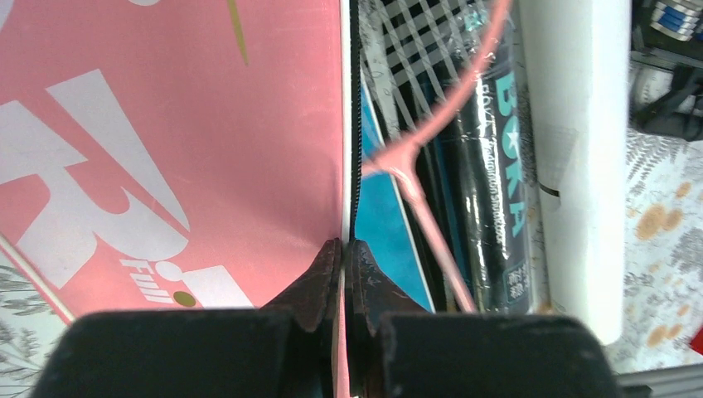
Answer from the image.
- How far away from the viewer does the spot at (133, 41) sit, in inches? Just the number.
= 6.1
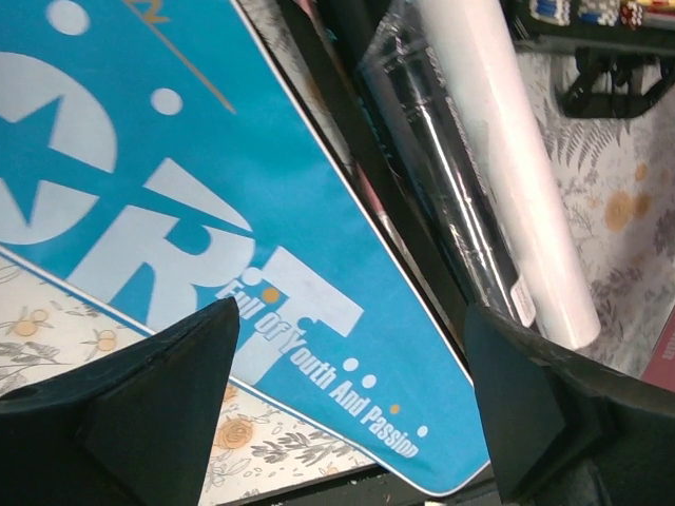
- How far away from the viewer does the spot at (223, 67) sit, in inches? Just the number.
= 11.1
